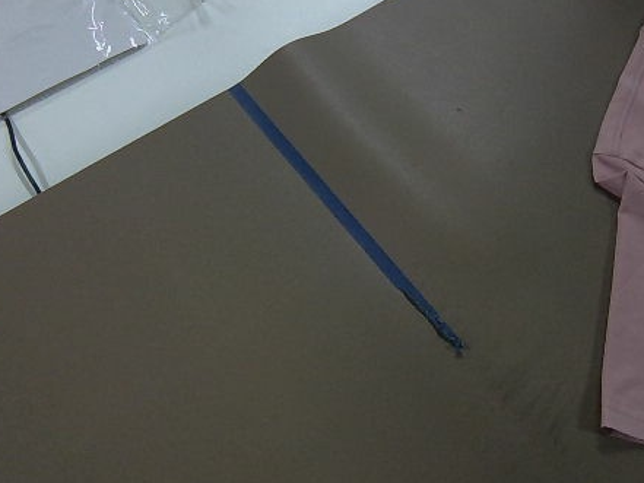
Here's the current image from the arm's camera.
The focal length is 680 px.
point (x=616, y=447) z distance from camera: 38.8 cm
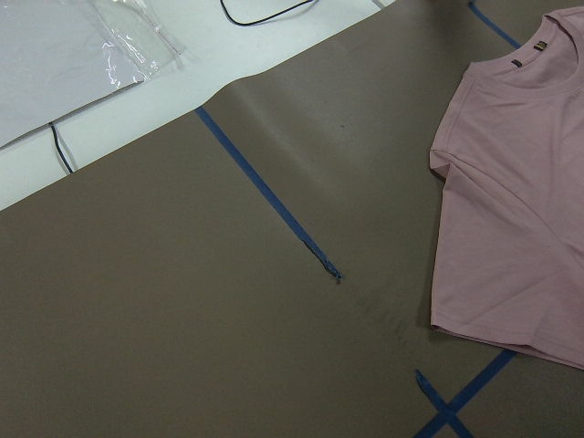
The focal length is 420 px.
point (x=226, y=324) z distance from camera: 38.7 cm
